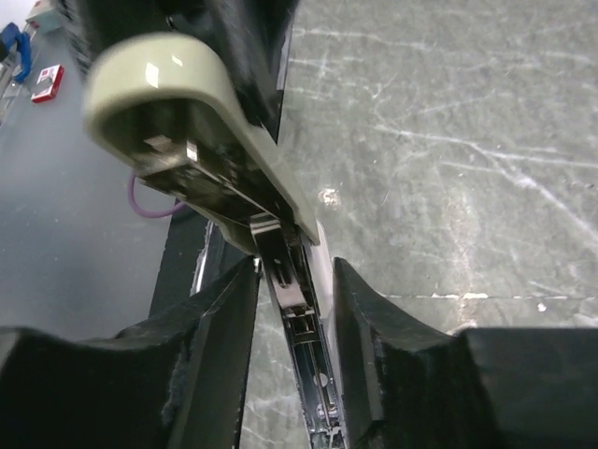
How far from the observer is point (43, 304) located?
434mm

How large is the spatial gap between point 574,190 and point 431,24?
0.905 ft

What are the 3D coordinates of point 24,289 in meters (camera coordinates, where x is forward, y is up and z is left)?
(0.452, -0.083, 0.349)

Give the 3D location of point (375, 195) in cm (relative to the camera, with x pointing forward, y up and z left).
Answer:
(38.7, 2.8, -7.3)

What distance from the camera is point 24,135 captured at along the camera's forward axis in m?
0.59

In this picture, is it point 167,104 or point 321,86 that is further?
point 321,86

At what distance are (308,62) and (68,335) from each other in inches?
17.53

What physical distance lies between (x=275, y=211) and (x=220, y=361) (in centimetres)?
4.5

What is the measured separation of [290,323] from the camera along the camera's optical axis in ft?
0.47

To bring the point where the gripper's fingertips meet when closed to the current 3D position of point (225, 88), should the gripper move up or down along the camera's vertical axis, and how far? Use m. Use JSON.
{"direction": "up", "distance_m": 0.045}

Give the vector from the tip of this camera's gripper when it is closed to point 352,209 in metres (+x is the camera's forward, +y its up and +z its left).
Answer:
(0.238, 0.033, -0.055)

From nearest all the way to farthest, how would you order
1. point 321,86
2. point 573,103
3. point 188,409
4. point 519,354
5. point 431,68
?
point 519,354 < point 188,409 < point 573,103 < point 431,68 < point 321,86

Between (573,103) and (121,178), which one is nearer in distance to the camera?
(573,103)

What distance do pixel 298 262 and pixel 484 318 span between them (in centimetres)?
24.5

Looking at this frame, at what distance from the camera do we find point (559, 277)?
31.0 cm

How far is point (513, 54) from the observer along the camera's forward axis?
1.374 feet

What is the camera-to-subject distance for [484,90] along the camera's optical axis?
1.341 ft

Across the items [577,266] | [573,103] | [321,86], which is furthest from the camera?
[321,86]

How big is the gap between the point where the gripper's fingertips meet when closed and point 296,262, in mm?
17

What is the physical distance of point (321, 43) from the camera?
509mm

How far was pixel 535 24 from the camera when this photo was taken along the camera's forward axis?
430mm

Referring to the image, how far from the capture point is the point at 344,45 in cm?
49.5

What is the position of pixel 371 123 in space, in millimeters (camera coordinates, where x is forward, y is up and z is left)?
(428, 114, -76)

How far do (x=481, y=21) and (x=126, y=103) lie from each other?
1.683ft

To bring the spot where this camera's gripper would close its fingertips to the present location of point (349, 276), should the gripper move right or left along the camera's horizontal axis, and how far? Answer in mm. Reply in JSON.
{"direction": "right", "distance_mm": 20}

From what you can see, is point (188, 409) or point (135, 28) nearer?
point (188, 409)

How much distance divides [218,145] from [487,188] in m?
0.34
